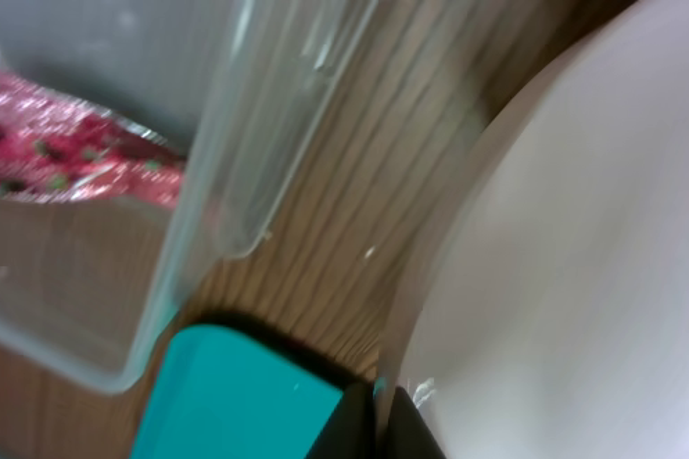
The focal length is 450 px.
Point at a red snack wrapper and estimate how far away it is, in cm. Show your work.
Position in the image: (35, 146)
Edge pixels: (50, 201), (66, 95)
Span in pixels = √((66 - 50)² + (201 - 95)²) = 107 px
Actual span ≈ 4.9 cm
Depth = focal length · actual span / span in pixels = 450 · 4.9 / 107 = 20.6 cm
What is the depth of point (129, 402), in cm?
39.9
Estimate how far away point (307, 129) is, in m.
0.209
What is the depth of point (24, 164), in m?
0.208
